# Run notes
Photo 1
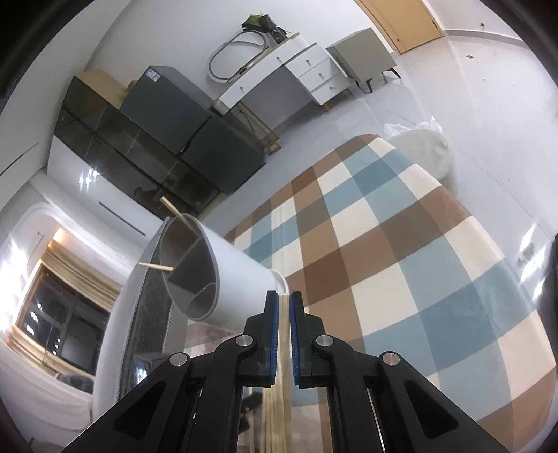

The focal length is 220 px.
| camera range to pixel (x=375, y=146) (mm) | 343 |
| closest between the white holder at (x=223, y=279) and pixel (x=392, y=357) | pixel (x=392, y=357) |
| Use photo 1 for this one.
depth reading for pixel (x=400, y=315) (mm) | 181 |
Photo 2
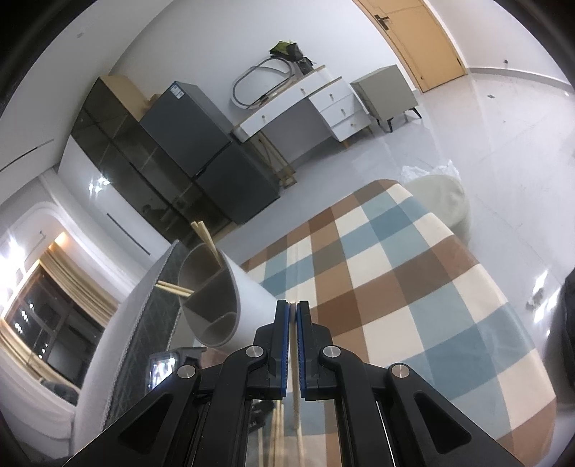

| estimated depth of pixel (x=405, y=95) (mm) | 1256 |
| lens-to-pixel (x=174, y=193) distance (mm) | 1940 |
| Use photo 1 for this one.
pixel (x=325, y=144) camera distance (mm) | 1267 |
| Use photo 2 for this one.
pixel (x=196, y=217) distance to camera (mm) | 2092 |
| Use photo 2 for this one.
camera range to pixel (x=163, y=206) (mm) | 1999 |
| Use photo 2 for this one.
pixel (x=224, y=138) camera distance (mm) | 1600 |
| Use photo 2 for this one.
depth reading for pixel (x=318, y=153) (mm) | 2126 |
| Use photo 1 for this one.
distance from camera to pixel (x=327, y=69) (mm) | 1279 |
